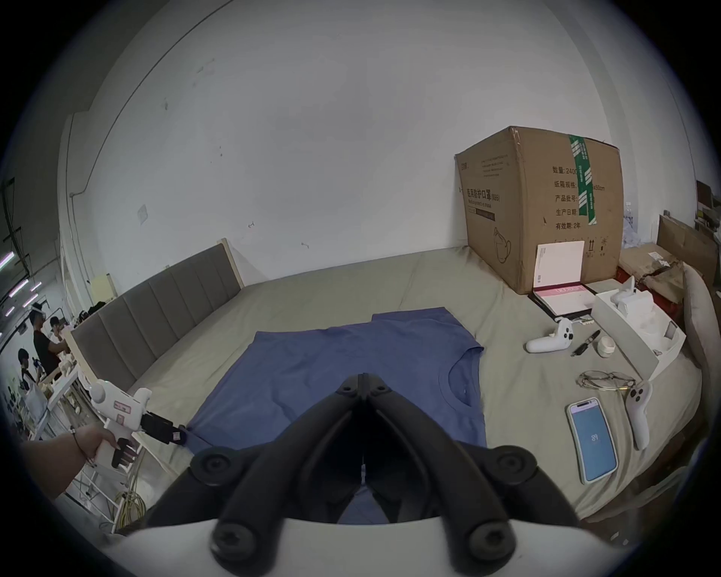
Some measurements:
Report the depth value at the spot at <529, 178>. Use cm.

Maybe 40.2 centimetres.

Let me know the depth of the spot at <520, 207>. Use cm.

45.7 centimetres or so.

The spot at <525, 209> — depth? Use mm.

444 millimetres or so.

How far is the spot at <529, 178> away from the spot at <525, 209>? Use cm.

My estimate is 9.0 centimetres.

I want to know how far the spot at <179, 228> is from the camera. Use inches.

About 51.2 inches.

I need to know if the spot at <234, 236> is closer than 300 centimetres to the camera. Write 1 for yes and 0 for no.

1

